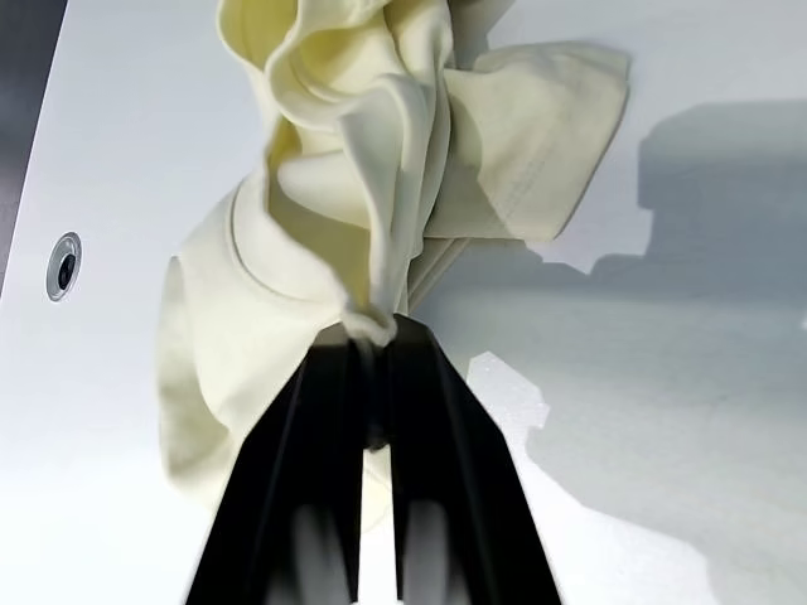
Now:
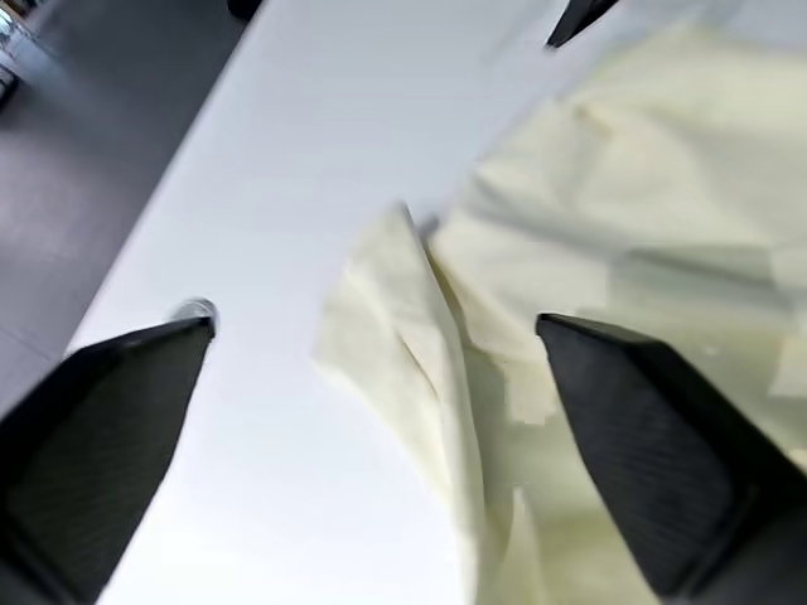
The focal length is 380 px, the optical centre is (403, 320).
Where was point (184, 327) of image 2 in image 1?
on the gripper
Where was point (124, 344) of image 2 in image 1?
on the gripper
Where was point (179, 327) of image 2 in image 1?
on the gripper
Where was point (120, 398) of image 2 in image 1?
on the gripper
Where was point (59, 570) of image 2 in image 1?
on the gripper
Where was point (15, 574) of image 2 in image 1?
on the gripper
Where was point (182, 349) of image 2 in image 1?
on the gripper
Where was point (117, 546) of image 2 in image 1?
on the gripper
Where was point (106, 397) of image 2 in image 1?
on the gripper
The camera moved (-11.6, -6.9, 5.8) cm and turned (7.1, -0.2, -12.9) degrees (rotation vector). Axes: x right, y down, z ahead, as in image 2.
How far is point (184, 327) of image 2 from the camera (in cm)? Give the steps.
In image 1: it moves with the camera, so can't triangulate
Depth: about 9.0 cm
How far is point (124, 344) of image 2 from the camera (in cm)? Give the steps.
In image 1: it moves with the camera, so can't triangulate
Depth: about 6.9 cm
